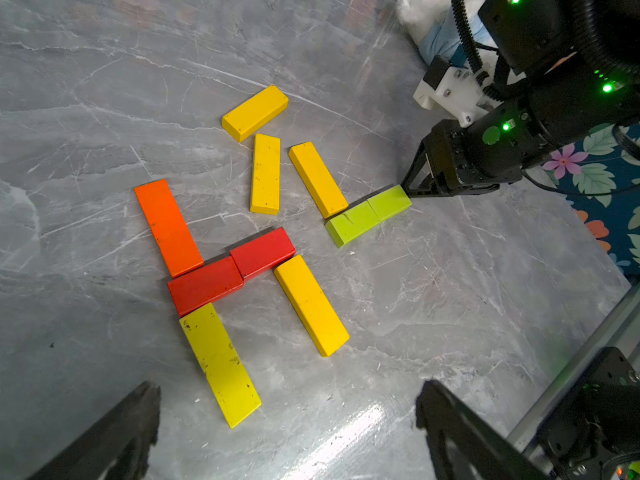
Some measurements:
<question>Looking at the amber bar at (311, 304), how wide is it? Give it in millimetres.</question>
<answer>32 mm</answer>
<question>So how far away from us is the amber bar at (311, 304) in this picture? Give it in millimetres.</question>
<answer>257 mm</answer>
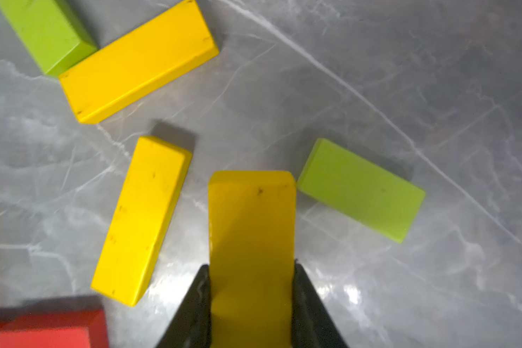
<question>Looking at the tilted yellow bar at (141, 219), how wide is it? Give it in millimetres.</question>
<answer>32 mm</answer>
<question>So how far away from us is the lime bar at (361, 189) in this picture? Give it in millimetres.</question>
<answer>128 mm</answer>
